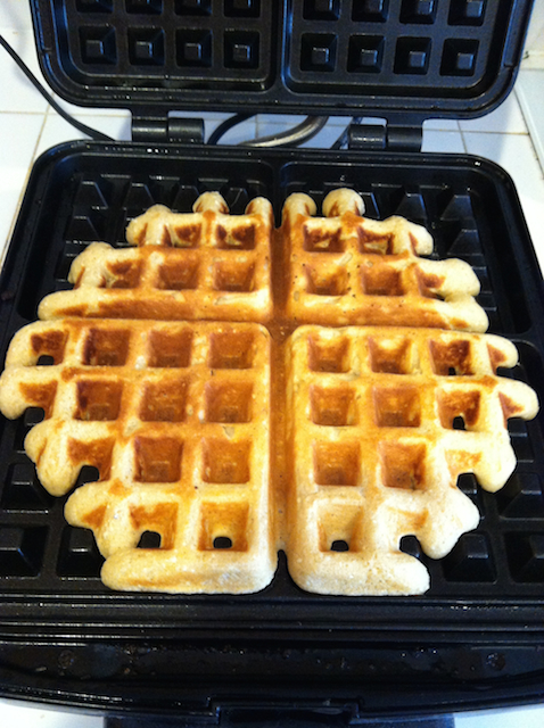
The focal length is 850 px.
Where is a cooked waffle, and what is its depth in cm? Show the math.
Position in the image: (392, 449)
Edges: (321, 590), (448, 333)
Size in pixels = √((448 − 321)² + (590 − 333)²) = 287 px
Real size ≈ 11.7 cm
Depth = focal length × real size ÷ size in pixels = 850 × 11.7 ÷ 287 = 34.7 cm
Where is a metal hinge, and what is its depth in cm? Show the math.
Position in the image: (385, 137)
Edges: (347, 135), (421, 138)
Size in pixels = √((421 − 347)² + (138 − 135)²) = 74 px
Real size ≈ 3.7 cm
Depth = focal length × real size ÷ size in pixels = 850 × 3.7 ÷ 74 = 42.5 cm
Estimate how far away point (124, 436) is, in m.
0.344
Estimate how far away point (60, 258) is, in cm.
40.8
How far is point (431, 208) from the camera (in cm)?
43.7
